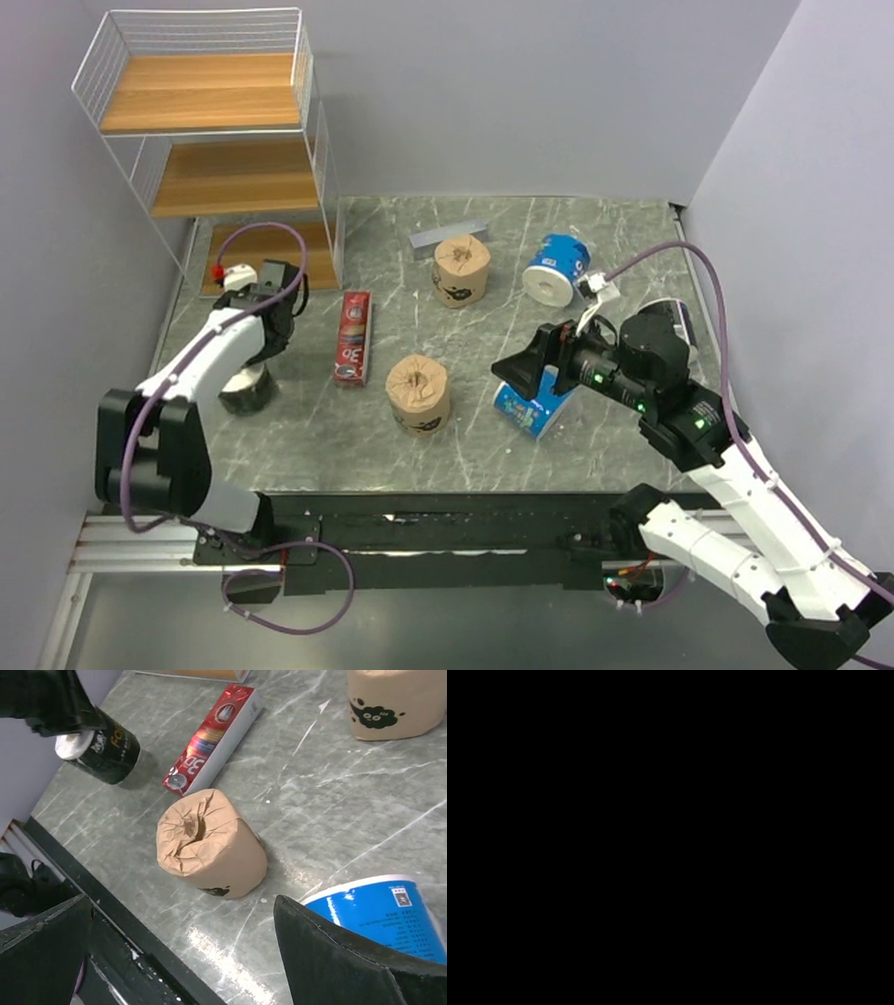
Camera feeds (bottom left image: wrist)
Which side of the fingers is the blue roll located at (382, 915) on, and how far over? (in m) right: 0.157
How much more must the gripper move forward for its fingers to be level with the tan roll located at (207, 844)? (in m) Leave out the unit. 0.152
What's the approach distance from the fingertips to the blue roll located at (382, 915)? (in m) Leave out the unit. 0.051
What lateral offset do the fingertips have to make up to be aligned with the tan roll located at (207, 844)? (in m) right: 0.020
